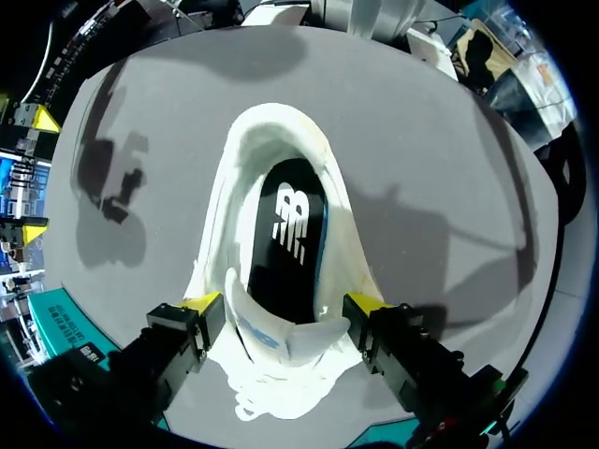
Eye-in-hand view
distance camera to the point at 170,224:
19.9 centimetres
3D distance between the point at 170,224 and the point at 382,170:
24.2 centimetres
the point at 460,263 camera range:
18.2 centimetres
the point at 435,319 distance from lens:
18.3 centimetres
